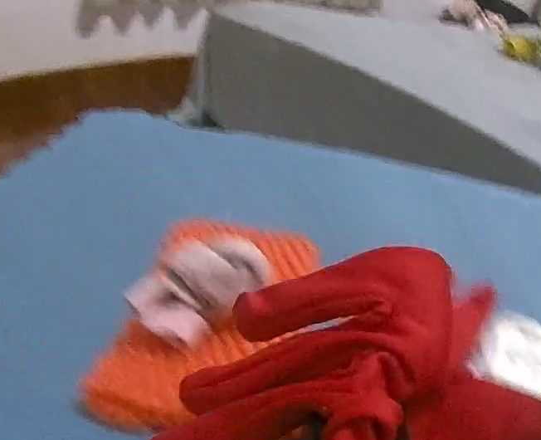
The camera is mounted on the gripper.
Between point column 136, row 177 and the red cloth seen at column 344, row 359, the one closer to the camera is the red cloth seen at column 344, row 359.
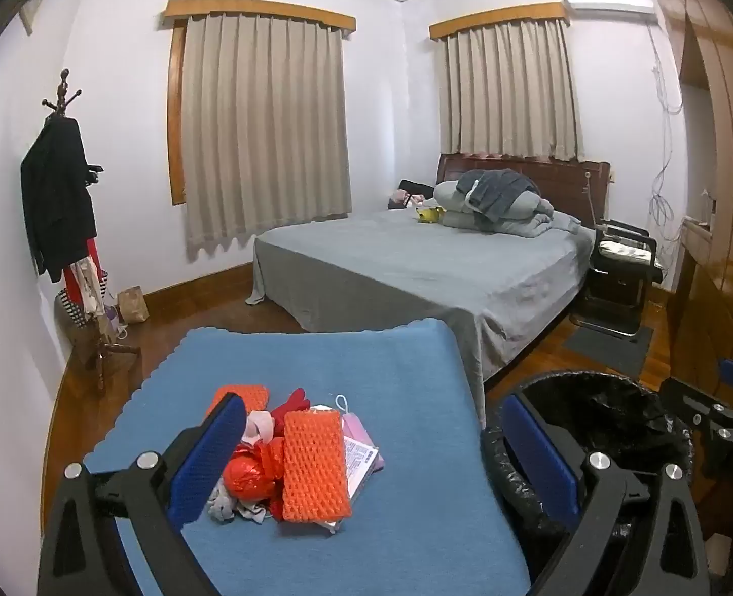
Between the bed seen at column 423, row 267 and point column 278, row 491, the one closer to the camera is point column 278, row 491.
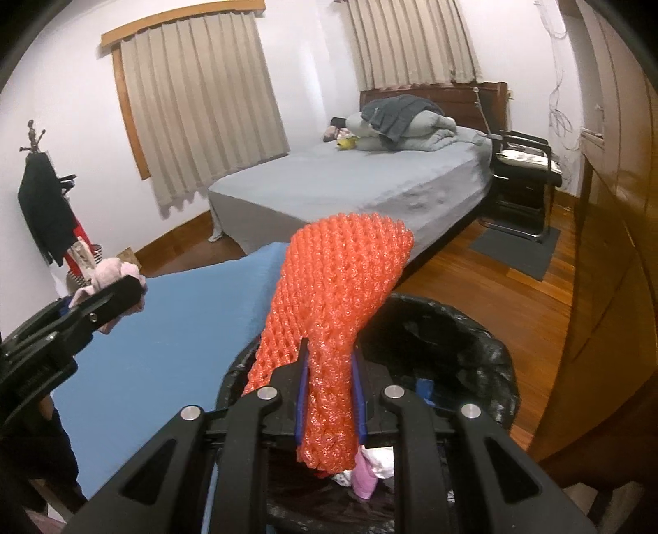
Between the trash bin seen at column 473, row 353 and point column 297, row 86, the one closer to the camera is the trash bin seen at column 473, row 353.
